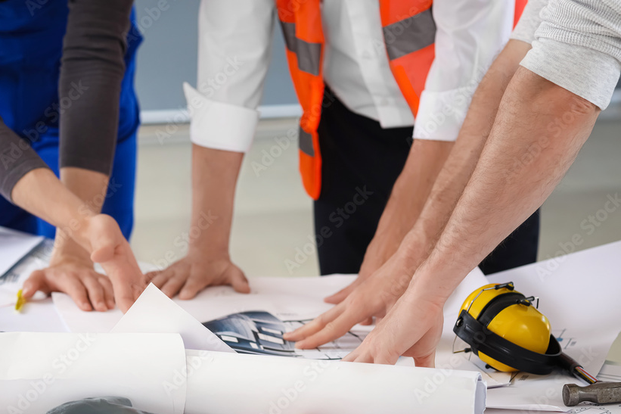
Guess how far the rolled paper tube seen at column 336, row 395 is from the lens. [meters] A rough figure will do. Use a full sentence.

The z-distance from the camera to the rolled paper tube seen at column 336, row 395 is 1.03 meters.

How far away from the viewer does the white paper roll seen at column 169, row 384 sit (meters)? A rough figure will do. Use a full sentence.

Along the camera's viewing axis, the white paper roll seen at column 169, row 384 is 1.04 meters out.

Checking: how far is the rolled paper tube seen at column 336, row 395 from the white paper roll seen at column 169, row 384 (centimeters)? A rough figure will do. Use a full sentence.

The vector from the rolled paper tube seen at column 336, row 395 to the white paper roll seen at column 169, row 384 has a length of 17 centimeters.

